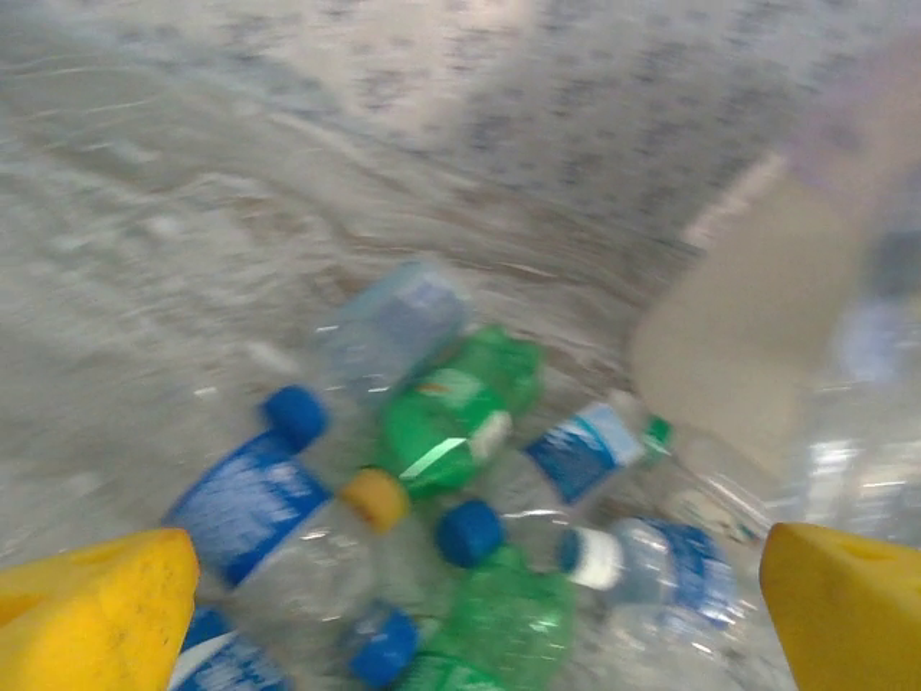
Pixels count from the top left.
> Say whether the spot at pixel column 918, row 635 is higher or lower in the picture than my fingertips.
Lower.
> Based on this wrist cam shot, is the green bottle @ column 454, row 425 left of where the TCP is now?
Yes.
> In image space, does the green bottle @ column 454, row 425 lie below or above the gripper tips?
Above.
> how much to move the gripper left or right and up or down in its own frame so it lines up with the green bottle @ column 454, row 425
Left: 0.010 meters, down: 0.090 meters.
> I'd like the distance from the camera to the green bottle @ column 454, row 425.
0.290 meters.
